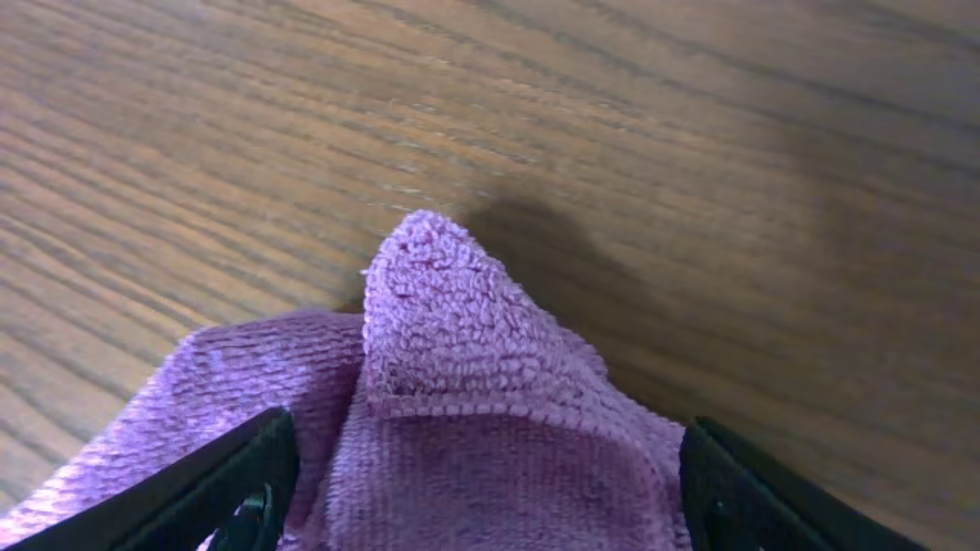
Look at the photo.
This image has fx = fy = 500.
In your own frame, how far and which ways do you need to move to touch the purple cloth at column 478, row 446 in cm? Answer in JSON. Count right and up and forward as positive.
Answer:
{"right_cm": -0.1, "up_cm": 0.6, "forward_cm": -0.4}
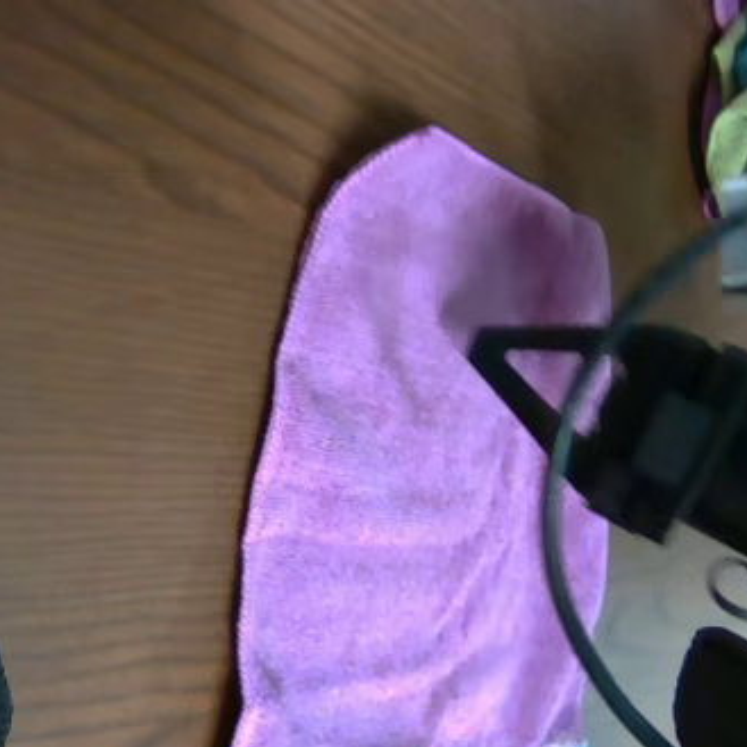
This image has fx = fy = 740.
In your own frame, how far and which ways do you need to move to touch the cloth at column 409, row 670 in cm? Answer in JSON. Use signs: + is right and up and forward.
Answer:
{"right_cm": 4.0, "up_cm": -19.7, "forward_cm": 19.2}
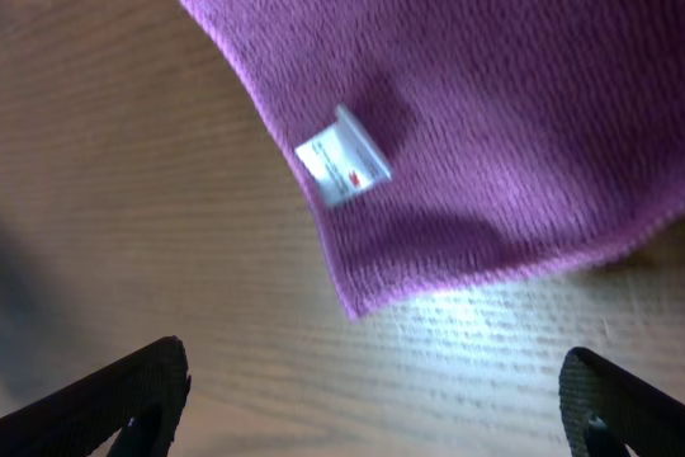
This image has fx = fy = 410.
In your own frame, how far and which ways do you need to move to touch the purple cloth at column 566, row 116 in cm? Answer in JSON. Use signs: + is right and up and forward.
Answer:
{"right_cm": 4.5, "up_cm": 5.5, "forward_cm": 2.4}
